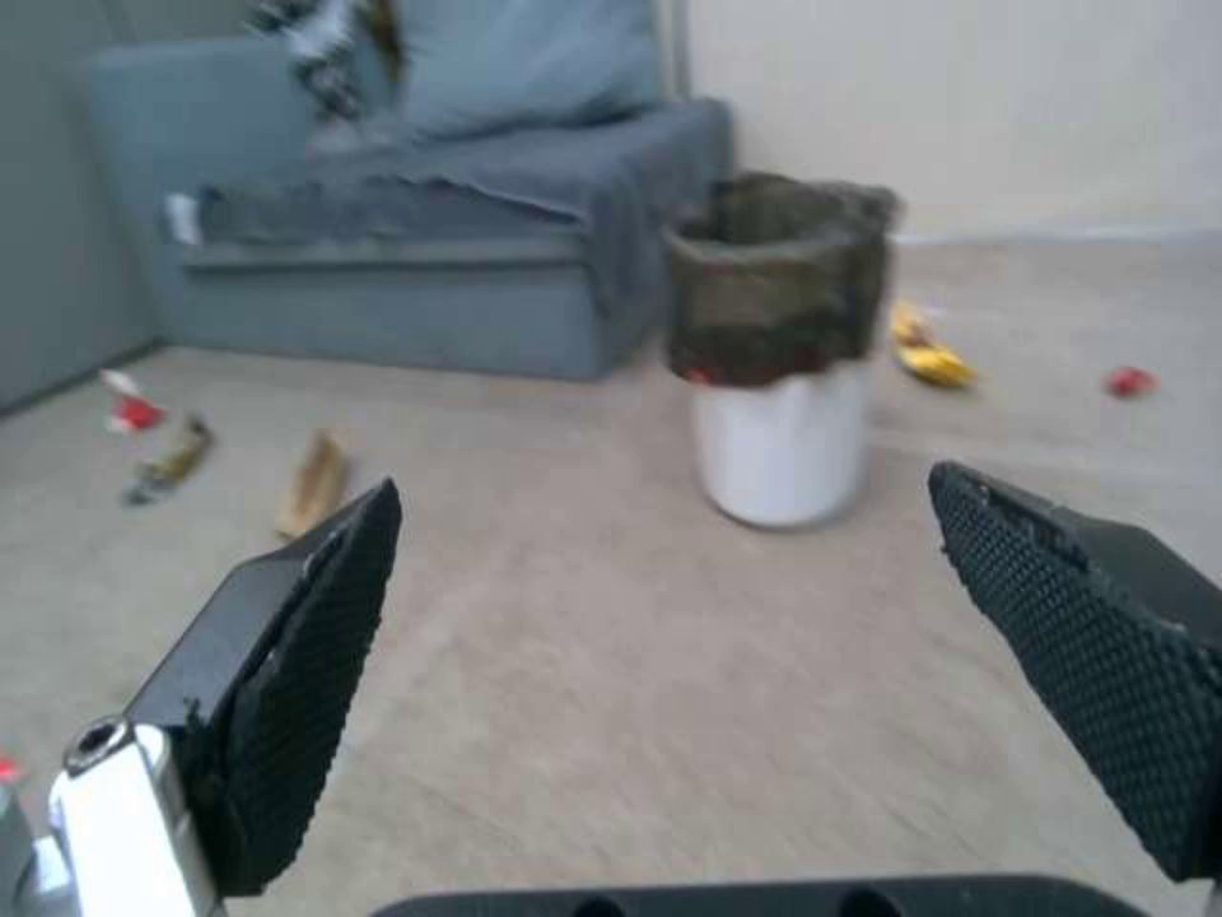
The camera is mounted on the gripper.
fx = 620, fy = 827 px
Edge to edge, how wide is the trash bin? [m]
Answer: 0.217 metres
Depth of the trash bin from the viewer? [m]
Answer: 0.619 metres
